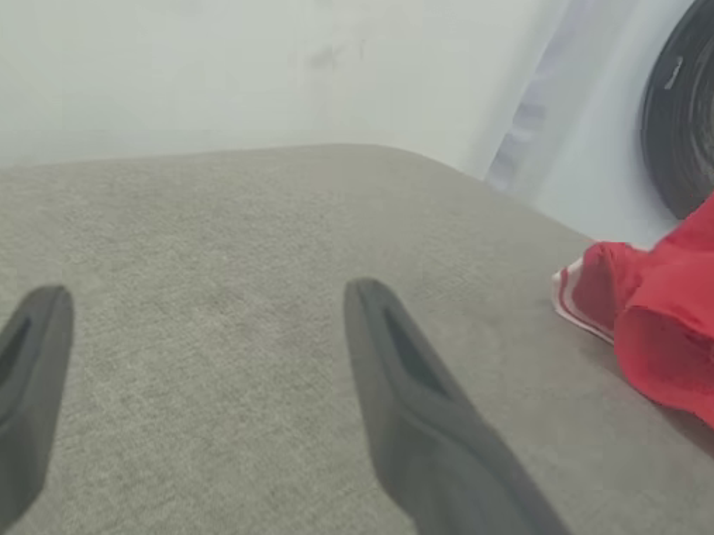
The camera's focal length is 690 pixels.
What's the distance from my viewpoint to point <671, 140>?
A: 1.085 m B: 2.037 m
A
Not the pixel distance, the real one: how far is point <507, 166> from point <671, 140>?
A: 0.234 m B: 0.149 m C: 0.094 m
A
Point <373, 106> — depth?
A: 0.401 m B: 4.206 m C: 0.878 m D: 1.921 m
C
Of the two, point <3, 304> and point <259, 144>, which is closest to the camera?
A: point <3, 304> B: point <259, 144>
A
